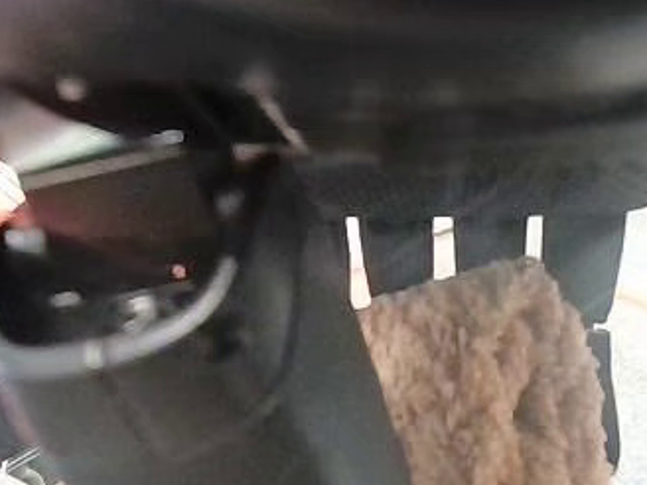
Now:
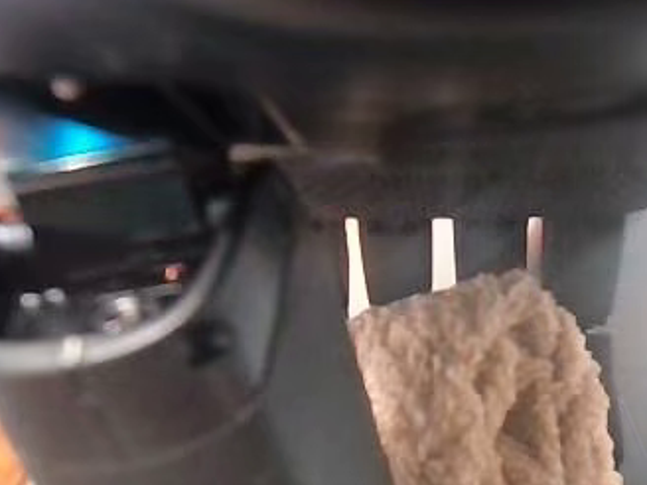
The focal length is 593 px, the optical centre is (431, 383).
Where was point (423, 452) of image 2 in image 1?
moved
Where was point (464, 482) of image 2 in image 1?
moved
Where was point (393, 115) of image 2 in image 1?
on the gripper
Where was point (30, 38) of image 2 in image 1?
on the gripper
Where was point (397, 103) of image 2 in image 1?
on the gripper
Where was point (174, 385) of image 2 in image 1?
on the gripper
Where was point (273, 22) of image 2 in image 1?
on the gripper
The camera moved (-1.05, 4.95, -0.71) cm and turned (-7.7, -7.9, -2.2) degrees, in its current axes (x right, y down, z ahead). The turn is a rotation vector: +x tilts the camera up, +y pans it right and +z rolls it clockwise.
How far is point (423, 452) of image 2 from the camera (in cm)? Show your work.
Match in image 1: it moved, so can't triangulate
Depth by eye ≈ 8.0 cm
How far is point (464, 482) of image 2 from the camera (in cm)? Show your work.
Match in image 1: it moved, so can't triangulate
Depth by eye ≈ 7.8 cm
